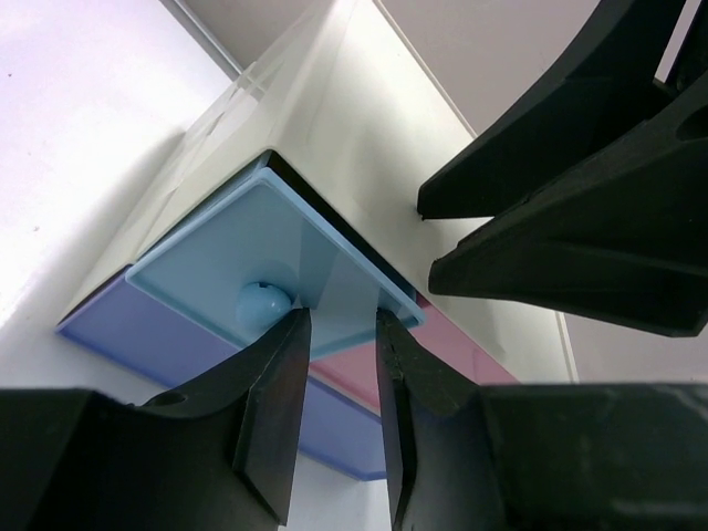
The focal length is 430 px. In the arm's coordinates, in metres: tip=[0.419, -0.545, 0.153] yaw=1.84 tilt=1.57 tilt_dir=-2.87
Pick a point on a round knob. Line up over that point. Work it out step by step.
Round knob: at (263, 301)
Spot straight below the gripper: (338, 320)
Offset right in the image ≈ -0.026 m
Offset up in the image ≈ -0.002 m
Image right, in the arm's axes = (cos(yaw), sin(yaw)) = (cos(1.84), sin(1.84)) = (-0.266, 0.964)
Image up, in the arm's axes = (-sin(yaw), cos(yaw)) = (-0.964, -0.266)
Move = offset right × image right + offset up × image up = -0.026 × (-0.266, 0.964) + (-0.002) × (-0.964, -0.266) = (0.009, -0.025) m
Goal = tip + move = (0.419, -0.545) + (0.009, -0.025) = (0.428, -0.570) m
Length of the move = √(0.009² + (-0.025)²) = 0.027 m
Lined up before moving (within 0.02 m)? 0.027 ≥ 0.02, so no
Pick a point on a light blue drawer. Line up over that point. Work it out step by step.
Light blue drawer: at (221, 261)
Spot straight below the gripper: (338, 320)
Offset right in the image ≈ -0.043 m
Offset up in the image ≈ 0.006 m
Image right, in the arm's axes = (cos(yaw), sin(yaw)) = (cos(1.84), sin(1.84)) = (-0.266, 0.964)
Image up, in the arm's axes = (-sin(yaw), cos(yaw)) = (-0.964, -0.266)
Move = offset right × image right + offset up × image up = -0.043 × (-0.266, 0.964) + 0.006 × (-0.964, -0.266) = (0.006, -0.043) m
Goal = tip + move = (0.419, -0.545) + (0.006, -0.043) = (0.425, -0.588) m
Length of the move = √(0.006² + (-0.043)²) = 0.043 m
Lined up before moving (within 0.02 m)? 0.043 ≥ 0.02, so no
